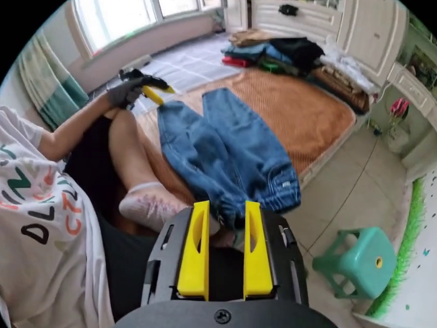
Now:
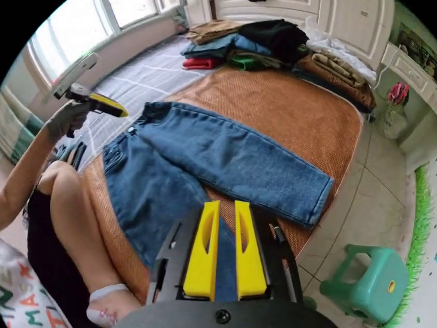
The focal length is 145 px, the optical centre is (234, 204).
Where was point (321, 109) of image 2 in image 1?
[321, 106]
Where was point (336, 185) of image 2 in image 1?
[323, 149]
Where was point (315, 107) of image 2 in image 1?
[317, 104]
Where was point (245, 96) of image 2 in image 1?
[268, 91]
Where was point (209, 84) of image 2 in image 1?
[243, 79]
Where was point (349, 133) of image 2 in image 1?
[341, 124]
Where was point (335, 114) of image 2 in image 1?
[332, 110]
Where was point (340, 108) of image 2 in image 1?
[338, 108]
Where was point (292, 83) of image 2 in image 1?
[304, 87]
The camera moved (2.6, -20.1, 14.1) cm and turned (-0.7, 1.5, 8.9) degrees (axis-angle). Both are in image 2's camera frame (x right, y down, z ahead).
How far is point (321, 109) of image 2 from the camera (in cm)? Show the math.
Same point in image 1: (321, 106)
Lens distortion: too large to triangulate
Depth by eye ~ 39.0 cm
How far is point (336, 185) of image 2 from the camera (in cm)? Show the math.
Same point in image 1: (323, 149)
Lens distortion: too large to triangulate
Depth by eye ~ 30.2 cm
